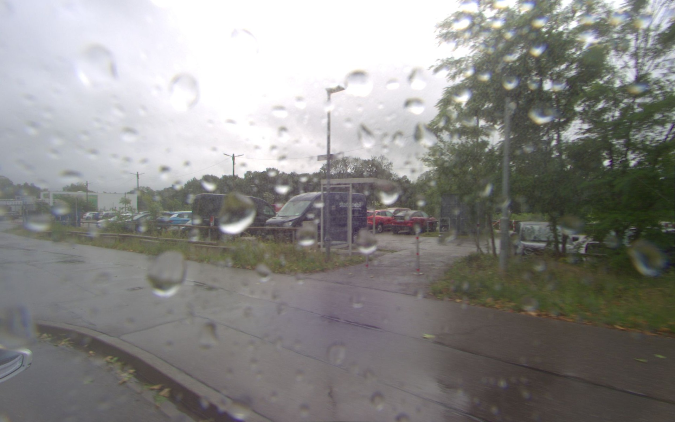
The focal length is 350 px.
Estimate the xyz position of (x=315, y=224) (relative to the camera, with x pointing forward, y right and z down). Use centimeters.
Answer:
(1279, -82, 25)

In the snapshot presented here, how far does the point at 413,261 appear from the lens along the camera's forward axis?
10.3 metres

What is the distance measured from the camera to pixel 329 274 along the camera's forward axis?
753 cm

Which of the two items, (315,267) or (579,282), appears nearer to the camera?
(579,282)

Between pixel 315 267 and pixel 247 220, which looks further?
pixel 247 220

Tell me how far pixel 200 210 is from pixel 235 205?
68.3 inches

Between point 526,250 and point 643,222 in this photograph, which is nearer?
point 643,222

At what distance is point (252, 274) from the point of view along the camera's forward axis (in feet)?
26.0

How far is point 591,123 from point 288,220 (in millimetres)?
9916

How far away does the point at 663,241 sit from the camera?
20.4 ft

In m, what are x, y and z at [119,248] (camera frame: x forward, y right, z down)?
(13.27, -8.41, 1.16)

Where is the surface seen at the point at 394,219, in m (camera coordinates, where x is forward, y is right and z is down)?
(23.43, 3.83, 0.13)

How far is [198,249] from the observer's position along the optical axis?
10672mm

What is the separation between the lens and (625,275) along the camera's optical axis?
6.84 m

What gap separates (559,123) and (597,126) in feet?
2.51

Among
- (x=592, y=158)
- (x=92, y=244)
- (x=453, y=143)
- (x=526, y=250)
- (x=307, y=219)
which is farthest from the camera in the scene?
(x=92, y=244)

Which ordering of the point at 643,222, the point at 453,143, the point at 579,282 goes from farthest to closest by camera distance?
1. the point at 453,143
2. the point at 643,222
3. the point at 579,282

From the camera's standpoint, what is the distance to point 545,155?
7854mm

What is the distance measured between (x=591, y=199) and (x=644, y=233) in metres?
1.20

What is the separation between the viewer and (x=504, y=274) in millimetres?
6356

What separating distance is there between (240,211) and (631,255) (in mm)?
15866

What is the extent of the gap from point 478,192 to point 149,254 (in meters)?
10.2

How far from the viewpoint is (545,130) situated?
9.31 meters
